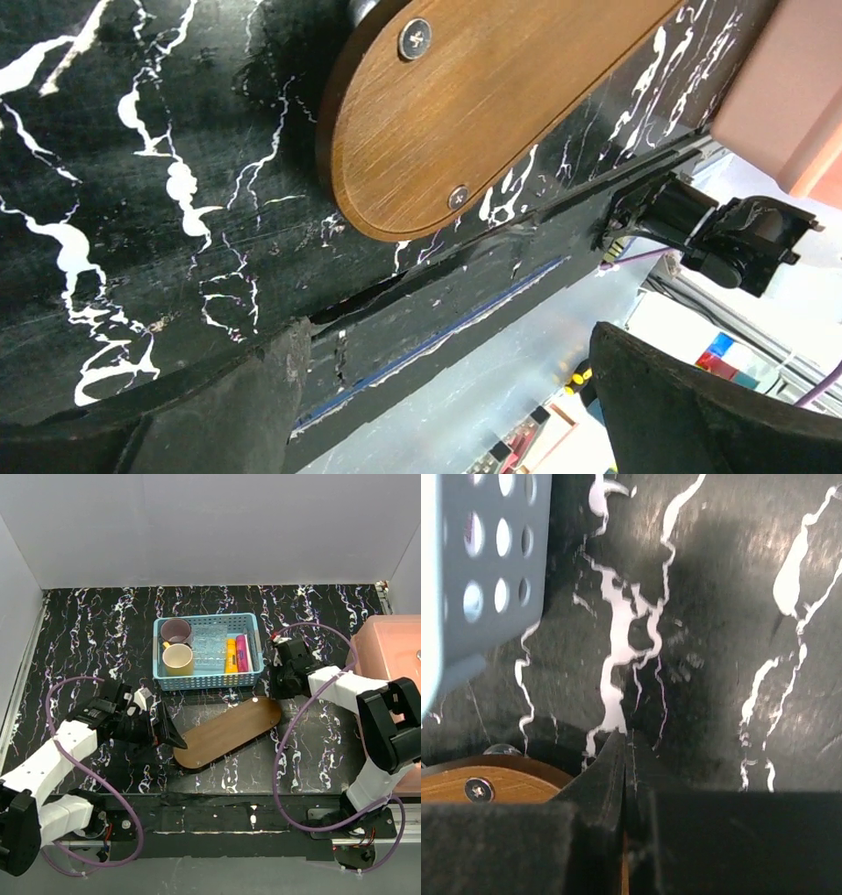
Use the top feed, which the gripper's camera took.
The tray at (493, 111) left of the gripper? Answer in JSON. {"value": false}
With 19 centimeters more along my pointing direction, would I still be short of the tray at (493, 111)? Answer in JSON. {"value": false}
